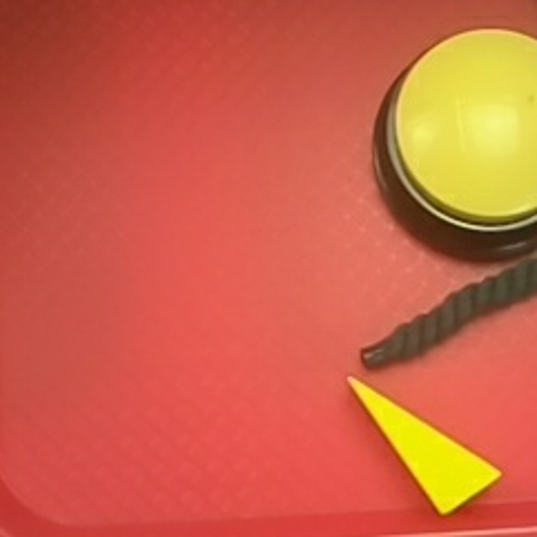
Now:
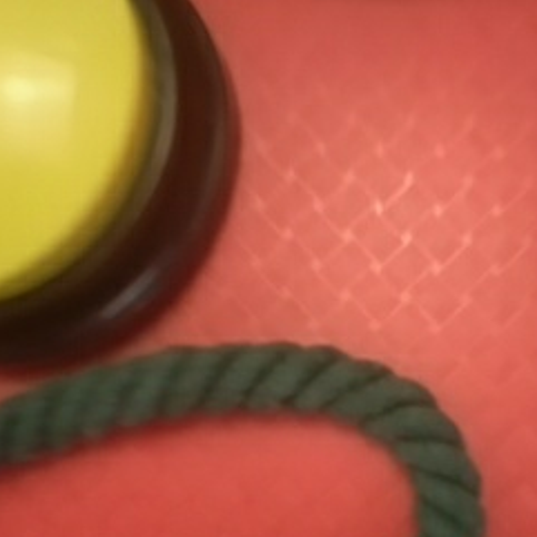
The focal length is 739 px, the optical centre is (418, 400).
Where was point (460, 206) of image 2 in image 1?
out of view
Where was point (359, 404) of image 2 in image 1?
out of view
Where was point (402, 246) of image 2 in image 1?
out of view
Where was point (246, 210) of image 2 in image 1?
out of view
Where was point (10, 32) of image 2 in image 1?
[533, 99]
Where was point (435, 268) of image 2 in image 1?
out of view
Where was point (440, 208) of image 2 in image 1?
out of view
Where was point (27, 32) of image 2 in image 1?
out of view
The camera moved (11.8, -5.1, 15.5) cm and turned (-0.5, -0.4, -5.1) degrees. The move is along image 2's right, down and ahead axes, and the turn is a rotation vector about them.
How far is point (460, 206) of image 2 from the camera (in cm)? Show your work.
In image 1: out of view, so can't triangulate
Depth by eye ≈ 14.8 cm
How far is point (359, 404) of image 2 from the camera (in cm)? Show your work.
In image 1: out of view, so can't triangulate
Depth by eye ≈ 13.8 cm
